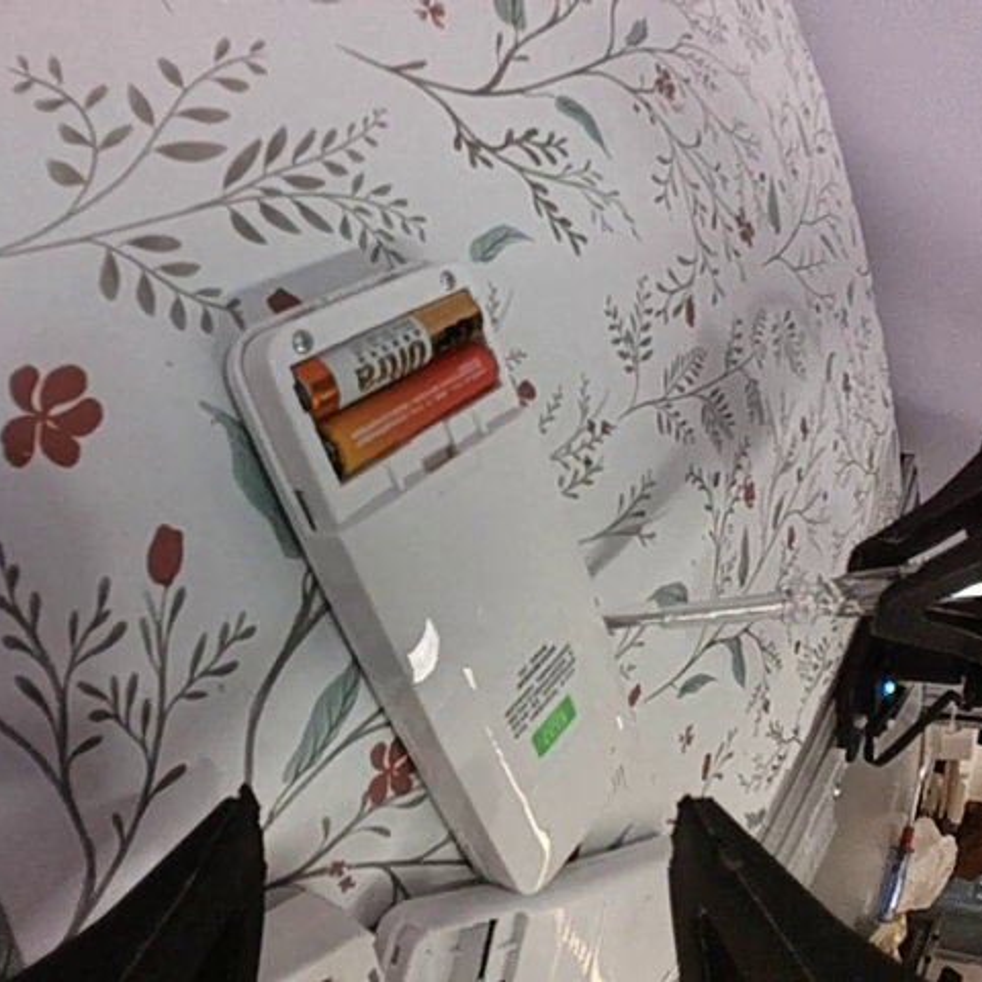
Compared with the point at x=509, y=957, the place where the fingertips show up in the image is higher.
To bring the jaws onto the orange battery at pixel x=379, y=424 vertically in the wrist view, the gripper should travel 45 mm up.
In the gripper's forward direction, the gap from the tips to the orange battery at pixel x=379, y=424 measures 47 mm.
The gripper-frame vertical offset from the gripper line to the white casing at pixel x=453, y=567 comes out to 19 mm up.
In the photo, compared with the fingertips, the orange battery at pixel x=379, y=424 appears higher.
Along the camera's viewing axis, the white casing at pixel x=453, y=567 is 126 mm out.
